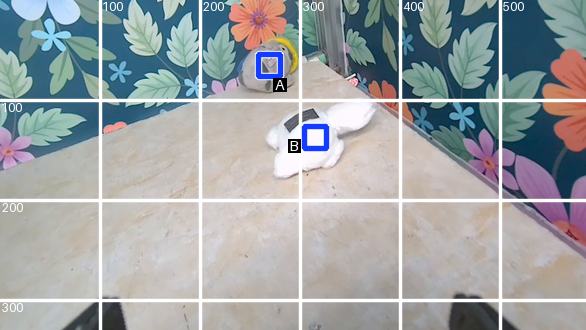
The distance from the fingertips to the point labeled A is 38 centimetres.
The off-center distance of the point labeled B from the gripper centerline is 3 centimetres right.
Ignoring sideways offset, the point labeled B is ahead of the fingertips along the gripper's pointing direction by 22 centimetres.
